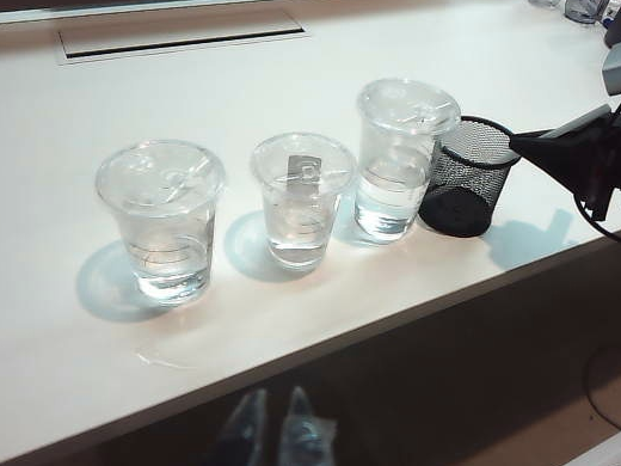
Question: What's the real length of the small cup at column 160, row 188, longest dimension? Measure in cm.
Answer: about 14cm

Question: How wide do my fingers need to spread to hold the small cup at column 160, row 188? Measure in cm.
Answer: about 8cm

Question: please estimate depth for the small cup at column 160, row 188
Measure in cm.
Answer: about 42cm

